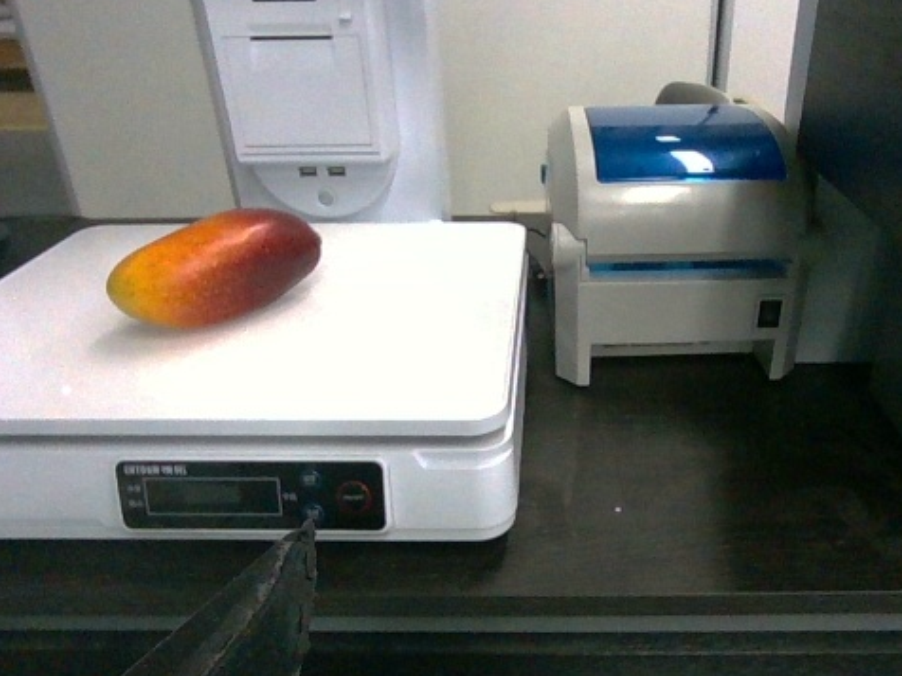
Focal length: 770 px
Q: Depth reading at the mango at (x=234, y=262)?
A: 425 millimetres from the camera.
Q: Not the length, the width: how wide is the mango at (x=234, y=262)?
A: It measures about 58 millimetres.
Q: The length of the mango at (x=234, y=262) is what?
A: I'd say 115 millimetres.
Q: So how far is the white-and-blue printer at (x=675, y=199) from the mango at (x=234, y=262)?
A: Best guess: 268 millimetres.
